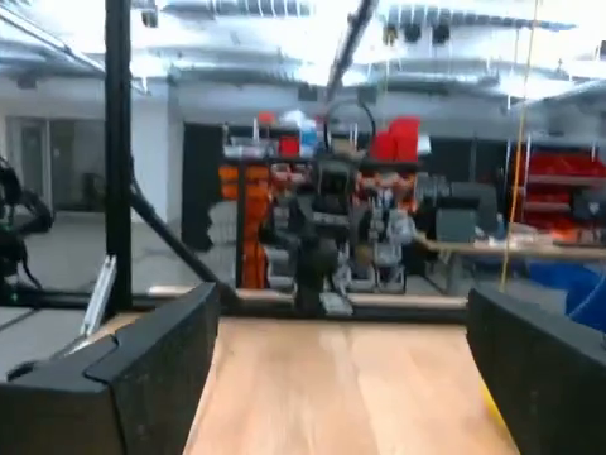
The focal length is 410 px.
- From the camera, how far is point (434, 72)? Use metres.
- 4.785 metres
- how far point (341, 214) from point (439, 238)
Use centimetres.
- 183.2 centimetres
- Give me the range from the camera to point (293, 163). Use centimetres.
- 258.2 centimetres
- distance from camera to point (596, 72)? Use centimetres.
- 484.9 centimetres
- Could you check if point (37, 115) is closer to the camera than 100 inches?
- No
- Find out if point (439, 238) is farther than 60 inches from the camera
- Yes
